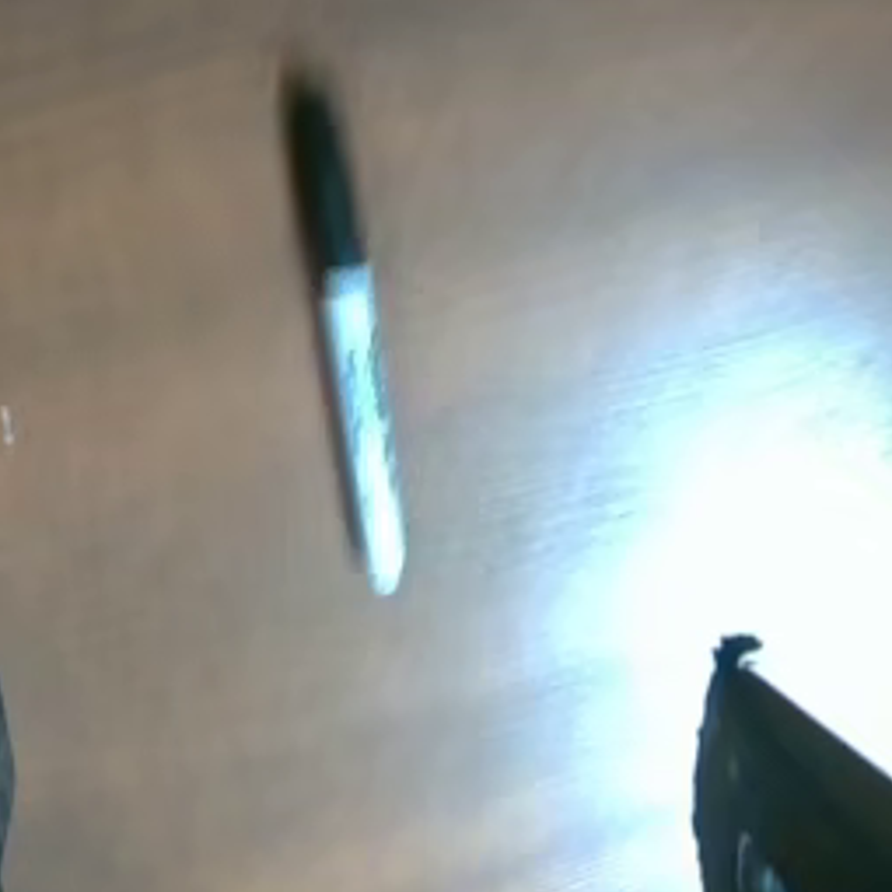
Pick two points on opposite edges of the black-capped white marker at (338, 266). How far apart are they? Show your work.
True span ≈ 14.4 cm
Edges: (306, 72), (392, 590)
Apparent span = √((392 − 306)² + (590 − 72)²) = 525 px
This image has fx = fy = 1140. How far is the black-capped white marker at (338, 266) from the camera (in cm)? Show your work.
Distance = focal length × true span ÷ apparent span = 1140 × 14.4 ÷ 525 = 31.3 cm
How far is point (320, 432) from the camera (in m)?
0.306
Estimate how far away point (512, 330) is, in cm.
30.7
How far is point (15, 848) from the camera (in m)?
0.321
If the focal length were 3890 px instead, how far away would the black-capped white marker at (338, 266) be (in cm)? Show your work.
Distance = focal length × true span ÷ apparent span = 3890 × 14.4 ÷ 525 = 106.7 cm
